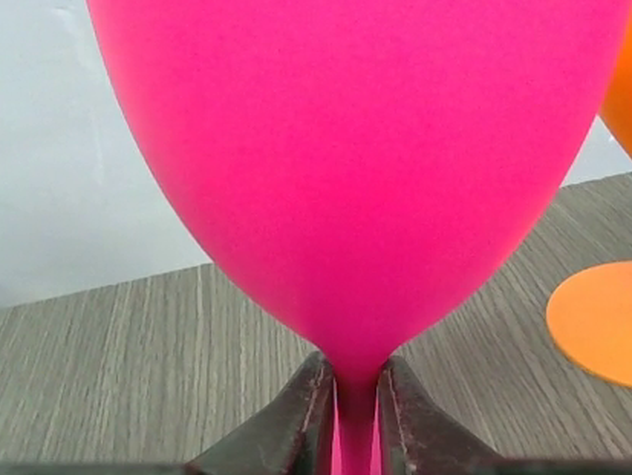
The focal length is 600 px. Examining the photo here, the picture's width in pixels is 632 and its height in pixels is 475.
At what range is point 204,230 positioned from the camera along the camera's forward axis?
8.7 centimetres

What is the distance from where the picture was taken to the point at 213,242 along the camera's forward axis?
0.288 ft

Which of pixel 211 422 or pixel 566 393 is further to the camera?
pixel 211 422

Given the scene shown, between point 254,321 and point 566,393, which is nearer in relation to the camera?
point 566,393

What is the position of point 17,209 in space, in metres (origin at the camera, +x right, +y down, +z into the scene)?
(-0.167, -0.015, 0.353)

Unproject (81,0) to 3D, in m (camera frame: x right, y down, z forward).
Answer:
(-0.112, -0.113, 0.309)

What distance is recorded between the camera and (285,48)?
0.211ft

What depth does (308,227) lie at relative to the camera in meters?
0.078

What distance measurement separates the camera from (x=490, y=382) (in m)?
0.200

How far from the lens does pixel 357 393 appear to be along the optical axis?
0.110 meters

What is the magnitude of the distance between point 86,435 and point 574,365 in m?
0.175

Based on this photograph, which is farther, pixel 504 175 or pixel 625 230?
pixel 625 230

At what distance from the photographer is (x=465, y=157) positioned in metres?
0.071

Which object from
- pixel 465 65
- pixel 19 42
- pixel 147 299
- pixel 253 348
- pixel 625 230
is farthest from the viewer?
pixel 19 42

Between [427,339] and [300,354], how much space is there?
0.049 metres

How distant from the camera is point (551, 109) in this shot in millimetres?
71

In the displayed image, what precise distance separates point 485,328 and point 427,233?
159 mm

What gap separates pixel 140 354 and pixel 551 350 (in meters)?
0.164

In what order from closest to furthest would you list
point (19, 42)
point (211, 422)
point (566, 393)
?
point (566, 393)
point (211, 422)
point (19, 42)

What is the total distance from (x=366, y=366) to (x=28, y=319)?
9.51 inches

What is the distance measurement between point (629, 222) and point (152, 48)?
0.257 meters

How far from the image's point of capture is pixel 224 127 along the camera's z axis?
7.2 cm

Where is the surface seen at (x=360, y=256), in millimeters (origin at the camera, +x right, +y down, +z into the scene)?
(6, 3, 81)
